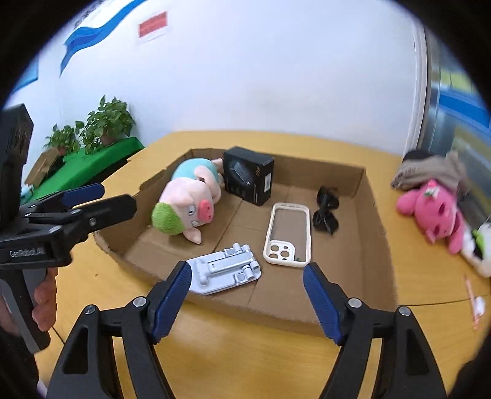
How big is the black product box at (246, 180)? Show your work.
Physical span ≈ 10.8 cm
Opposite edges: (244, 199), (250, 150)
Apparent span = √((250 − 244)² + (199 − 150)²) = 49 px
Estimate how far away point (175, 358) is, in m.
0.180
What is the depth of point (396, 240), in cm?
30.7
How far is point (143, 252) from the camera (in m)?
0.311
